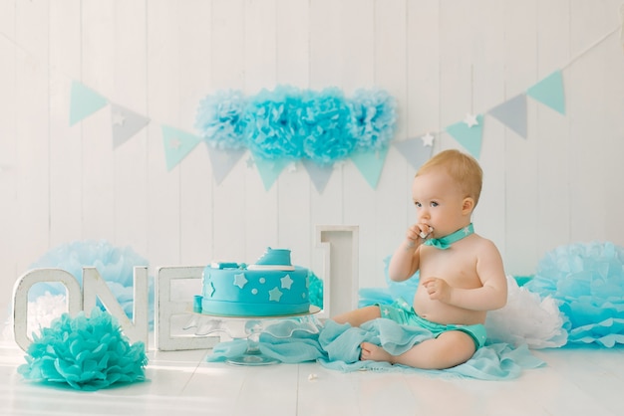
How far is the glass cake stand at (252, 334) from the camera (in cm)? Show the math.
Endpoints: (184, 329), (320, 321)
Actual span ≈ 38.8 cm
Apparent span = √((320 − 184)² + (329 − 321)²) = 136 px
Focal length ≈ 730 px
Depth = focal length × actual span / apparent span = 730 × 38.8 / 136 = 208.3 cm
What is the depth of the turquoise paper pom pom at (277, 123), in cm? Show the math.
Endpoints: (279, 85), (278, 159)
Actual span ≈ 29.9 cm
Apparent span = √((279 − 278)² + (159 − 85)²) = 74 px
Depth = focal length × actual span / apparent span = 730 × 29.9 / 74 = 295.0 cm
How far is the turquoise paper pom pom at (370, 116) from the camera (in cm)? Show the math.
Endpoints: (373, 89), (374, 150)
Actual span ≈ 25.1 cm
Apparent span = √((374 − 373)² + (150 − 89)²) = 61 px
Depth = focal length × actual span / apparent span = 730 × 25.1 / 61 = 300.4 cm
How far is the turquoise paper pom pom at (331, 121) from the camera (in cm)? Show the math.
Endpoints: (327, 87), (327, 164)
Actual span ≈ 30.9 cm
Apparent span = 164 − 87 = 77 px
Depth = focal length × actual span / apparent span = 730 × 30.9 / 77 = 292.9 cm
